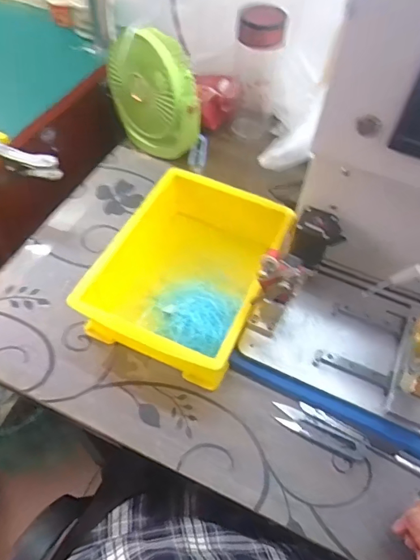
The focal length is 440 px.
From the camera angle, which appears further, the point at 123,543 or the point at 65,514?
the point at 65,514

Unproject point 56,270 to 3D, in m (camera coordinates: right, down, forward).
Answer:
(-0.195, -0.012, 0.560)

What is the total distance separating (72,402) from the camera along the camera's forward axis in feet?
1.561

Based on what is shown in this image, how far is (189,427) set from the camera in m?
0.463

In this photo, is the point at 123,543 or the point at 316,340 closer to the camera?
the point at 123,543

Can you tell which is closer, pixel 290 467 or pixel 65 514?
pixel 290 467

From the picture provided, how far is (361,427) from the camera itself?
0.454 metres

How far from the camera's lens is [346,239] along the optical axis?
1.731ft

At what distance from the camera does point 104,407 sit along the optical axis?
47.1cm

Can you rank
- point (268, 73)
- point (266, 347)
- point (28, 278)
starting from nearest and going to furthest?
1. point (266, 347)
2. point (28, 278)
3. point (268, 73)

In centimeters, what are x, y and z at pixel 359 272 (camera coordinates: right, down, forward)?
(18.1, -1.0, 52.4)

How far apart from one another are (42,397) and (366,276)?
391mm

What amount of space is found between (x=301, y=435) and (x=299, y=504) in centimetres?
6.4

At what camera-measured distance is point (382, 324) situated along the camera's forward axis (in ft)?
1.666

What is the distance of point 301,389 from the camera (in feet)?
1.552

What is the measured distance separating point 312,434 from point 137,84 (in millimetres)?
526

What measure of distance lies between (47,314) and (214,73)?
1.602 feet

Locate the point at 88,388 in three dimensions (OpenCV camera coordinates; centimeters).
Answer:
(-13.3, 11.9, 48.2)

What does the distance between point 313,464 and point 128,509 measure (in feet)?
0.700

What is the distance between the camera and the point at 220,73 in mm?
729

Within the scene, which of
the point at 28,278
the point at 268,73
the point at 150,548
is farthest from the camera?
the point at 268,73

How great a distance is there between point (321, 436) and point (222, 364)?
13.5 cm

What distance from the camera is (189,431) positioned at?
46.1 cm
